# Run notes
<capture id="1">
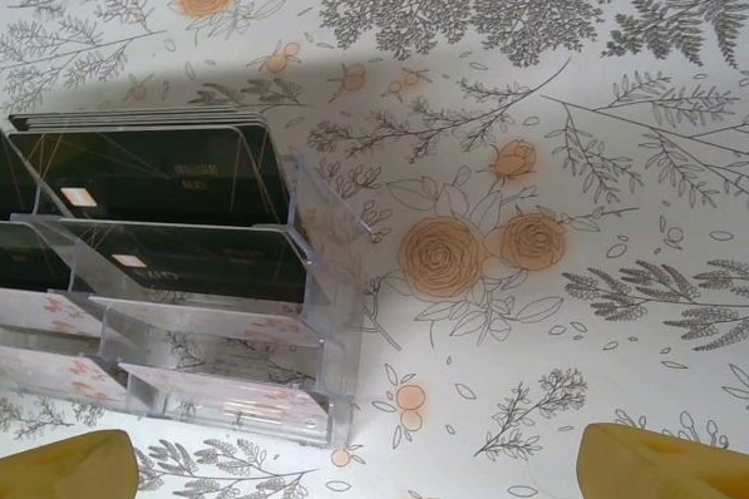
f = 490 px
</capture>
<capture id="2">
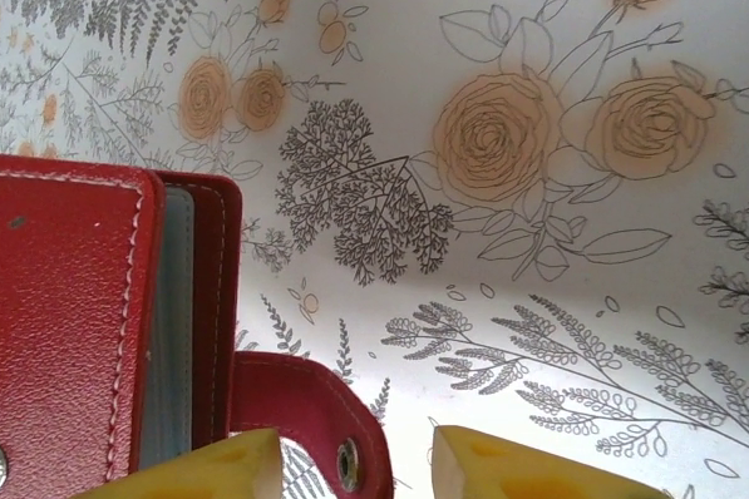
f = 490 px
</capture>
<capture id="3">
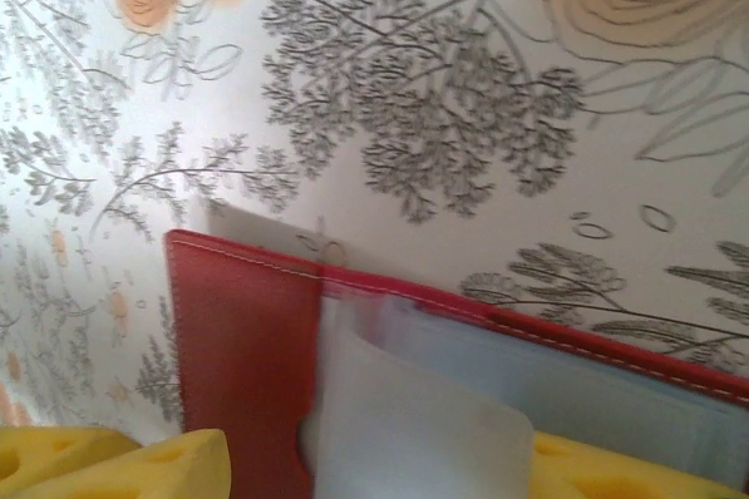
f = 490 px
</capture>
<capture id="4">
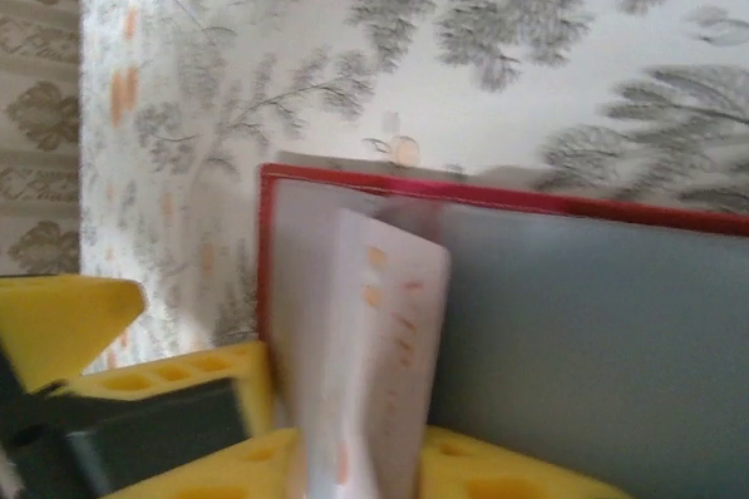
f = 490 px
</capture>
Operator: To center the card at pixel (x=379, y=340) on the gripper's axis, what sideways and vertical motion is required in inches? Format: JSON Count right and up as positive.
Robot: {"right_in": 0.2, "up_in": 0.6}
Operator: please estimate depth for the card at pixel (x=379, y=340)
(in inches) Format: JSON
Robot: {"result_in": 4.0}
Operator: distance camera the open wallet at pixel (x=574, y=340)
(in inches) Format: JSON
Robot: {"result_in": 3.1}
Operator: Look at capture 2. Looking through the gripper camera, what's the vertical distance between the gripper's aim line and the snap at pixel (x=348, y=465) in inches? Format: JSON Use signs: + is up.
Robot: {"up_in": -0.2}
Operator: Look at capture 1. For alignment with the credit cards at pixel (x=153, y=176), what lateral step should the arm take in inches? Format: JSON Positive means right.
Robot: {"right_in": -2.5}
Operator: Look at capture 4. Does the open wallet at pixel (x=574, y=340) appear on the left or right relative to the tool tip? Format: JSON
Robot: {"result": "right"}
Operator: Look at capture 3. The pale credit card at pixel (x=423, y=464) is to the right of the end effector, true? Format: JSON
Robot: {"result": true}
